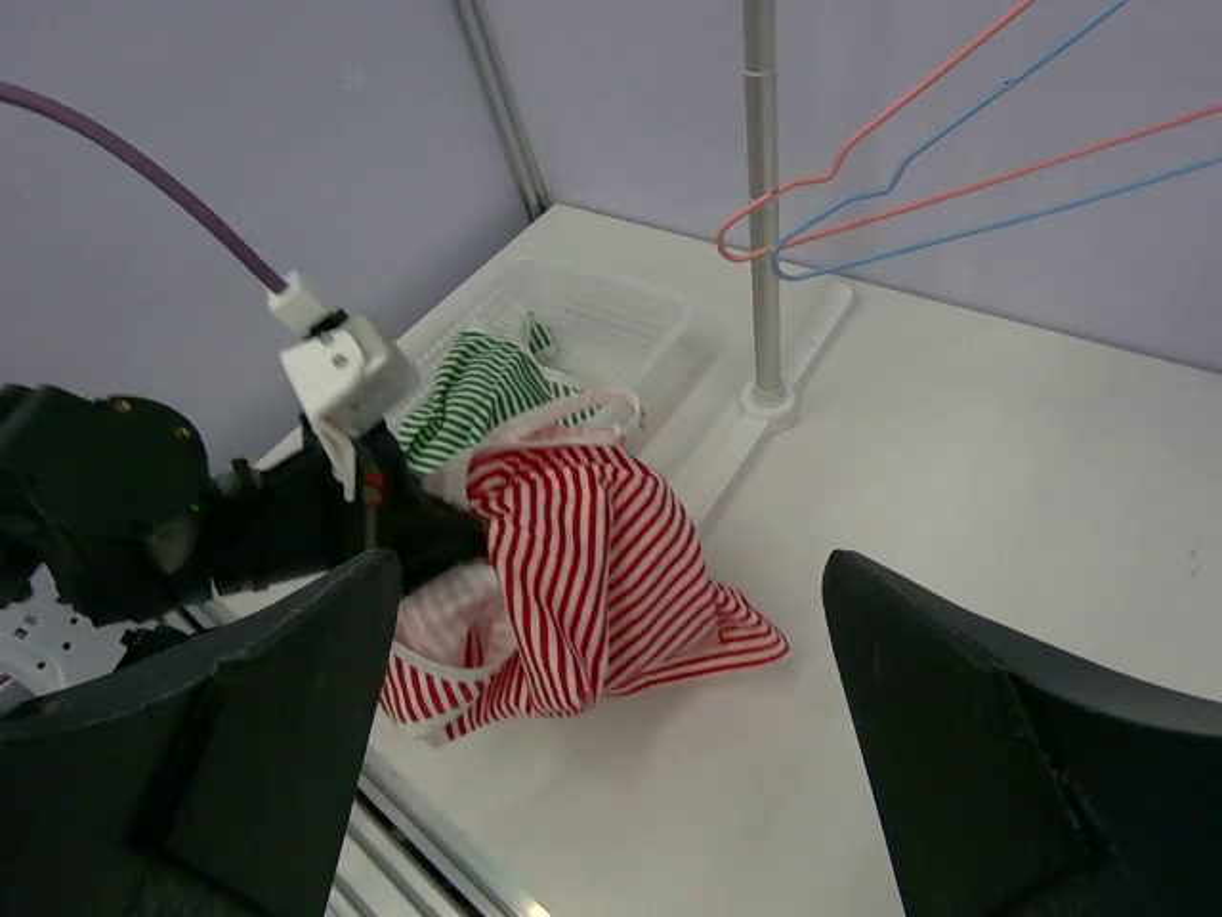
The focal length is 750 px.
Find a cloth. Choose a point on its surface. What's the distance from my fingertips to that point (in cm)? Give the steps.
Where the fingertips would meet: pixel (609, 564), depth ~ 14.9 cm
Cloth: pixel (608, 610), depth ~ 45.6 cm
Ahead = object depth - fingertip depth = 45.6 - 14.9 = 30.7 cm
Right of the fingertips ~ -0.5 cm
Down from the fingertips ~ 6.8 cm
Total distance = sqrt(ahead**2 + right**2 + down**2) = sqrt(30.7**2 + (-0.5)**2 + 6.8**2) = 31.4 cm
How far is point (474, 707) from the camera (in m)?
0.451
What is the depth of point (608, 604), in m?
0.454
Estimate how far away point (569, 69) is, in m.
0.900
